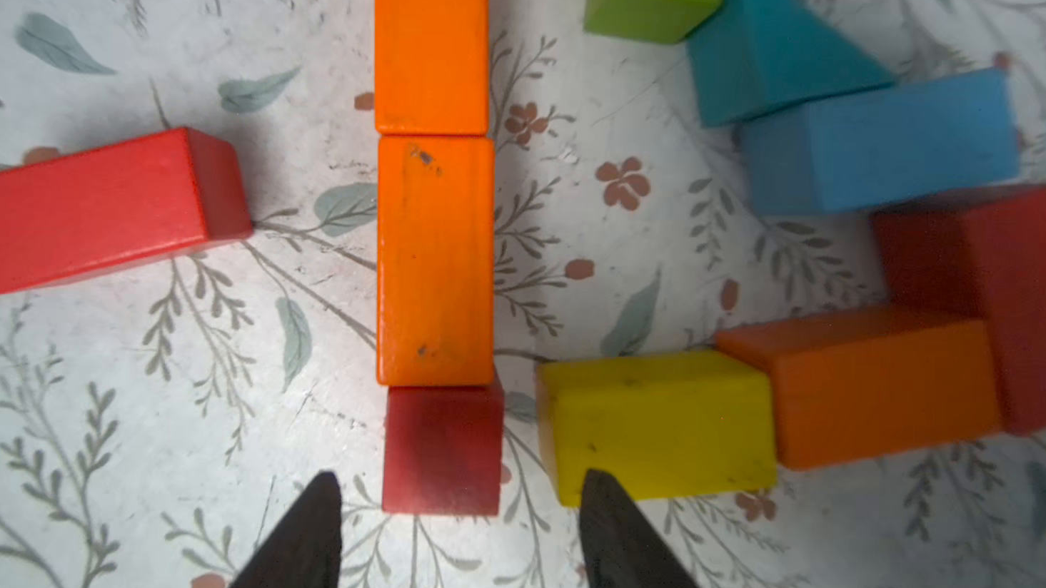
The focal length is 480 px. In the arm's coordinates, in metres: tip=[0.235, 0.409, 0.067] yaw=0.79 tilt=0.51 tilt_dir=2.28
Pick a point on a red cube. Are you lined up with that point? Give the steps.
Red cube: at (445, 422)
Where the gripper would land: (467, 450)
Error right in the picture ≈ -0.006 m
Error up in the picture ≈ 0.006 m
Picture right, in the arm's axes = (cos(yaw), sin(yaw)) = (cos(0.79), sin(0.79)) = (0.704, 0.710)
Picture up, in the arm's axes = (-sin(yaw), cos(yaw)) = (-0.710, 0.704)
Move = error right · picture right + error up · picture up = -0.006 · (0.704, 0.710) + 0.006 · (-0.710, 0.704) = (-0.008, 0.000) m
Target = tip + move = (0.235, 0.409) + (-0.008, 0.000) = (0.227, 0.409) m
Length of the move = √((-0.008)² + 0.000²) = 0.008 m
Lined up (within 0.02 m)? 0.008 < 0.02, so yes
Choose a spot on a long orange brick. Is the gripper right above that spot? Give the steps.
Long orange brick: at (435, 178)
Where the gripper would land: (467, 450)
Error right in the picture ≈ -0.009 m
Error up in the picture ≈ 0.064 m
Picture right, in the arm's axes = (cos(yaw), sin(yaw)) = (cos(0.79), sin(0.79)) = (0.704, 0.710)
Picture up, in the arm's axes = (-sin(yaw), cos(yaw)) = (-0.710, 0.704)
Move = error right · picture right + error up · picture up = -0.009 · (0.704, 0.710) + 0.064 · (-0.710, 0.704) = (-0.052, 0.039) m
Target = tip + move = (0.235, 0.409) + (-0.052, 0.039) = (0.183, 0.448) m
Length of the move = √((-0.052)² + 0.039²) = 0.065 m
Lined up (within 0.02 m)? 0.065 ≥ 0.02, so no
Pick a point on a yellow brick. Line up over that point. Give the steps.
Yellow brick: at (659, 419)
Where the gripper would land: (467, 450)
Error right in the picture ≈ 0.049 m
Error up in the picture ≈ 0.006 m
Picture right, in the arm's axes = (cos(yaw), sin(yaw)) = (cos(0.79), sin(0.79)) = (0.704, 0.710)
Picture up, in the arm's axes = (-sin(yaw), cos(yaw)) = (-0.710, 0.704)
Move = error right · picture right + error up · picture up = 0.049 · (0.704, 0.710) + 0.006 · (-0.710, 0.704) = (0.030, 0.039) m
Target = tip + move = (0.235, 0.409) + (0.030, 0.039) = (0.265, 0.448) m
Length of the move = √(0.030² + 0.039²) = 0.049 m
Lined up before moving (within 0.02 m)? 0.049 ≥ 0.02, so no
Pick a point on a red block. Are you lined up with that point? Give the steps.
Red block: at (73, 217)
Where the gripper would land: (467, 450)
Error right in the picture ≈ -0.099 m
Error up in the picture ≈ 0.054 m
Picture right, in the arm's axes = (cos(yaw), sin(yaw)) = (cos(0.79), sin(0.79)) = (0.704, 0.710)
Picture up, in the arm's axes = (-sin(yaw), cos(yaw)) = (-0.710, 0.704)
Move = error right · picture right + error up · picture up = -0.099 · (0.704, 0.710) + 0.054 · (-0.710, 0.704) = (-0.108, -0.032) m
Target = tip + move = (0.235, 0.409) + (-0.108, -0.032) = (0.127, 0.377) m
Length of the move = √((-0.108)² + (-0.032)²) = 0.113 m
Lined up (within 0.02 m)? 0.113 ≥ 0.02, so no
